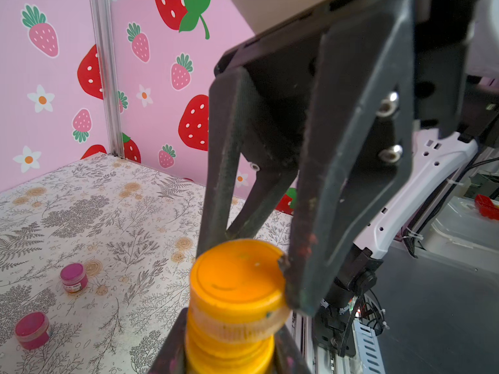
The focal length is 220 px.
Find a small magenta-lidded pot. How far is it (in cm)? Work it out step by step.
Pixel: (32, 325)
Edges: (24, 316), (42, 345)
Span in pixels = sqrt((42 - 24)**2 + (345 - 316)**2) = 34 px
Real span ~ 4.4 cm
Distance from the camera = focal length * real span / span in pixels = 220 * 4.4 / 34 = 28.5 cm
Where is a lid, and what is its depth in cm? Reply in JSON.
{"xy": [73, 272], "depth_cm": 35.8}
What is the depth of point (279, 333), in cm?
7.5
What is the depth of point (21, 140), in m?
0.534
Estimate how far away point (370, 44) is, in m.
0.056
